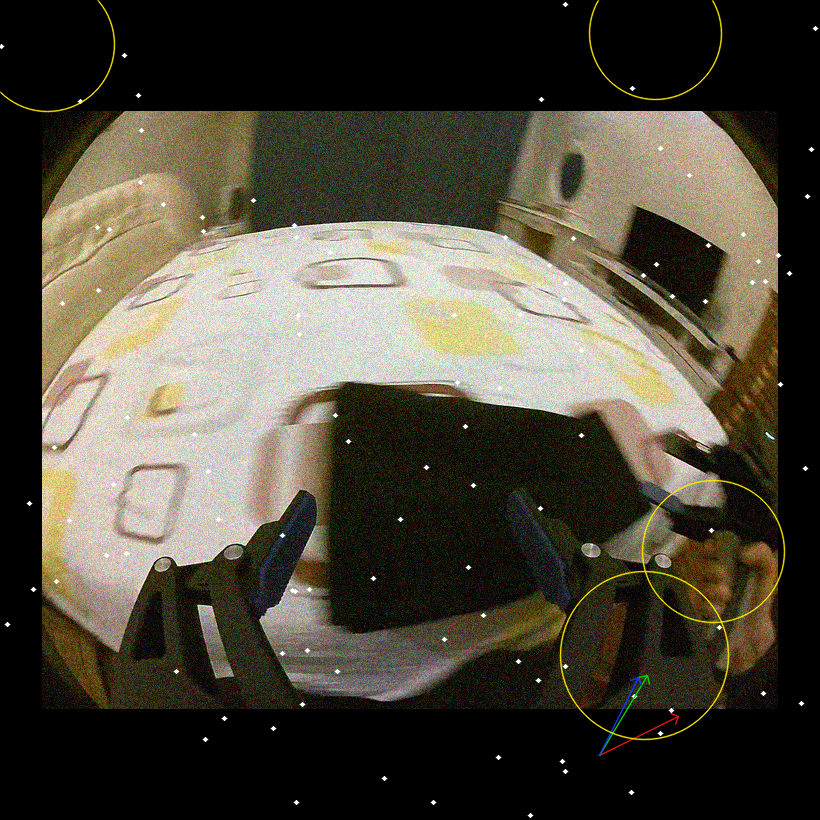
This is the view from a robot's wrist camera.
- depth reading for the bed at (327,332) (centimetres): 42.7
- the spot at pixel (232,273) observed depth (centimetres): 64.1
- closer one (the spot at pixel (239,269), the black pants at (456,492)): black pants at (456,492)
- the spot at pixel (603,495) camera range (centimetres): 22.5
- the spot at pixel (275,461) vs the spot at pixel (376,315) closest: spot at pixel (275,461)
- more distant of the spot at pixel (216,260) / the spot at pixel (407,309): spot at pixel (216,260)
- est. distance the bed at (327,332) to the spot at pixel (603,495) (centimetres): 43.9
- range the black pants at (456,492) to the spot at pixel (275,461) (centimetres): 18.1
